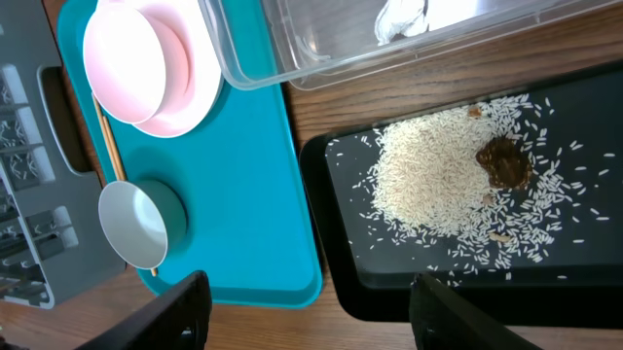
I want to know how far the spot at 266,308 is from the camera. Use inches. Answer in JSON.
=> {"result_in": 16.1}
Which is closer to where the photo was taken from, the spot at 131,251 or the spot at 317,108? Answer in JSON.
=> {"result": "spot at 317,108"}
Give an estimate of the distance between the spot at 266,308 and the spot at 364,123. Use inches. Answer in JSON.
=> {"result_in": 10.7}
